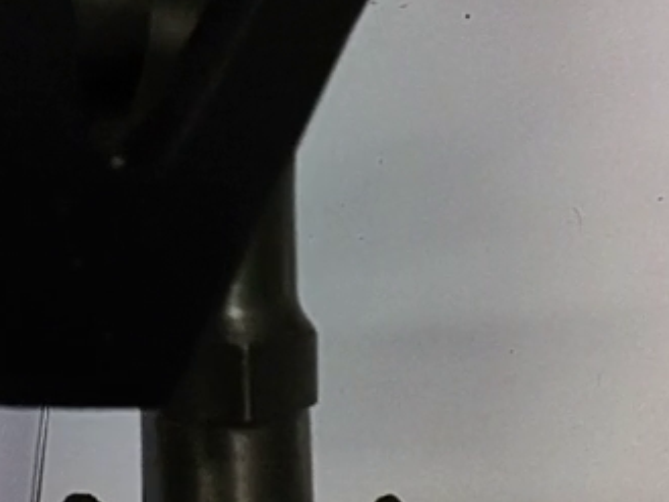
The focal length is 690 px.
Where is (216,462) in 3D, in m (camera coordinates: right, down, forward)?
(-0.011, 0.021, 0.067)

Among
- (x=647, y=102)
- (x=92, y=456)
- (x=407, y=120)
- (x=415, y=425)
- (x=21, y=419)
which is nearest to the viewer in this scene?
(x=647, y=102)

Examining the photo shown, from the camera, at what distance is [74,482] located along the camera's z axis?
0.638 meters

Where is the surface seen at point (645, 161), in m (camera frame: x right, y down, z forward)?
(0.189, -0.049, 0.389)

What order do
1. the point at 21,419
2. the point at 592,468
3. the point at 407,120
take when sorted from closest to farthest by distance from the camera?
1. the point at 592,468
2. the point at 407,120
3. the point at 21,419

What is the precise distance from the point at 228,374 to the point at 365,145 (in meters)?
0.474

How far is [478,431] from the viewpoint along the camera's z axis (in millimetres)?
412

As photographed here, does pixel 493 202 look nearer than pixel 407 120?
Yes

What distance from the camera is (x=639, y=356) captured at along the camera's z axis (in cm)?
36.4

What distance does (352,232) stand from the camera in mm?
512

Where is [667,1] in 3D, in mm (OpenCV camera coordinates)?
(222, -154, 398)

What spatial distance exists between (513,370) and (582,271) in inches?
2.83

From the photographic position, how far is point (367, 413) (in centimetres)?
46.4

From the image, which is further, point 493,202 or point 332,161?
point 332,161

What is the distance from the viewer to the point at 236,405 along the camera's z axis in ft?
0.213

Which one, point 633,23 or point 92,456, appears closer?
point 633,23

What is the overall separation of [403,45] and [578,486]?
348 mm

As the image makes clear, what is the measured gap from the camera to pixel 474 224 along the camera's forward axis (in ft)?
1.484

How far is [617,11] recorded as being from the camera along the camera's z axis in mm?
421

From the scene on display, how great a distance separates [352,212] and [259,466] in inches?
17.81

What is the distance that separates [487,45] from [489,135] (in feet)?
0.235

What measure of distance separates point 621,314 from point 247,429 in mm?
356

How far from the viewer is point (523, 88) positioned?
45.4 centimetres
